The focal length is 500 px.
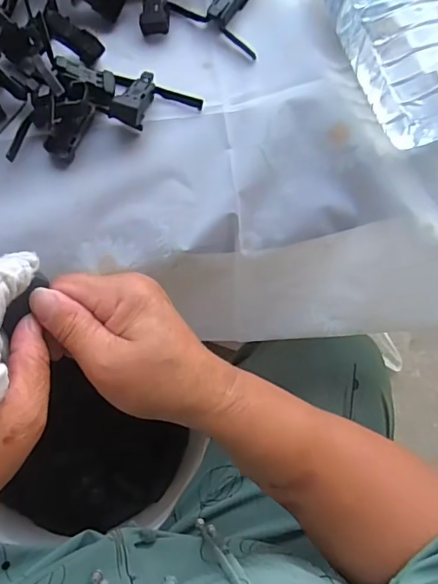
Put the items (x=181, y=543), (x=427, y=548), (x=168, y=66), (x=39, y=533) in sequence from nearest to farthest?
(x=427, y=548) → (x=181, y=543) → (x=168, y=66) → (x=39, y=533)

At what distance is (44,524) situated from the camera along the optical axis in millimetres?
556

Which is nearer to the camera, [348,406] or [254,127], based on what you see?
[254,127]

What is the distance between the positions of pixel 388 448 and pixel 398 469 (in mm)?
13

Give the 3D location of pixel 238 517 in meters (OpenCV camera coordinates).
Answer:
(0.015, 0.184, 0.404)

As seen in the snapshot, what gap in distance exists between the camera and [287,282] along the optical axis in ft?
1.194

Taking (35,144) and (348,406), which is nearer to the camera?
(35,144)

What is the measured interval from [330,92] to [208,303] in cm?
16.8

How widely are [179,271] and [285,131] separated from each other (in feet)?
0.398

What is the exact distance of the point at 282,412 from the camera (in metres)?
0.279

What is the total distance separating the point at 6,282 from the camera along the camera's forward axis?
22.9cm

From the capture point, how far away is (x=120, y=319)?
251mm

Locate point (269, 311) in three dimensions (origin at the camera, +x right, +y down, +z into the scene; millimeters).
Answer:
(34, 15, 367)

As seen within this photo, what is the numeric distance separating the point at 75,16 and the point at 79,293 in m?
0.251

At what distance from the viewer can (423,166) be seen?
0.378 m

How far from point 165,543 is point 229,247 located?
213 millimetres

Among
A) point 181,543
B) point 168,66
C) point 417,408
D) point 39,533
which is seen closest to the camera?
point 181,543

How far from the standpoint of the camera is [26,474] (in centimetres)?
54.9

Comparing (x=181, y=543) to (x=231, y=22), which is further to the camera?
(x=231, y=22)

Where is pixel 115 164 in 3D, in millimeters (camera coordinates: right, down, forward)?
(-75, -90, 358)

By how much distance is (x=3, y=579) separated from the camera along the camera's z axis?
1.239ft

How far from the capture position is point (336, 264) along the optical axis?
364mm

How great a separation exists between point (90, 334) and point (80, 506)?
1.333ft
